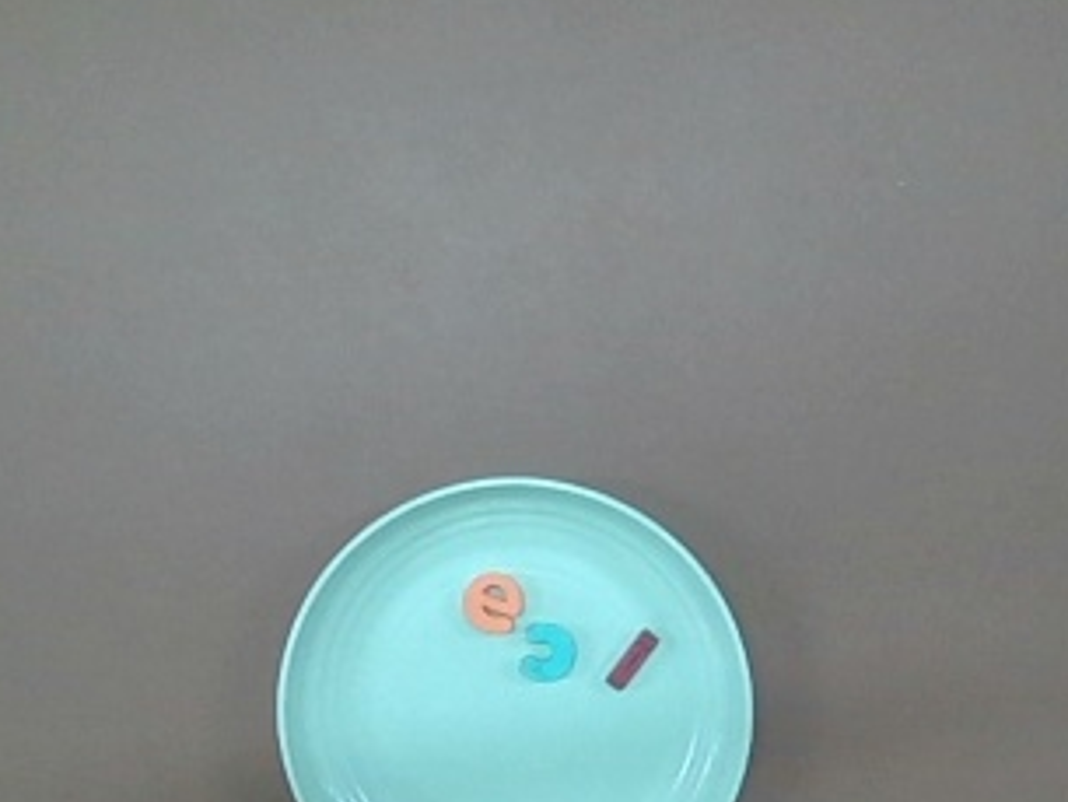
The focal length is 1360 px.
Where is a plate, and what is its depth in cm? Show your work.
Pixel: (509, 796)
Edges: (278, 709), (751, 709)
Span in pixels = 751 - 278 = 473 px
Actual span ~ 19.6 cm
Distance from the camera = focal length * actual span / span in pixels = 1360 * 19.6 / 473 = 56.4 cm
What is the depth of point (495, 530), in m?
0.570
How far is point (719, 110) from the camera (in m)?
0.559
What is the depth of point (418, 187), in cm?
56.1
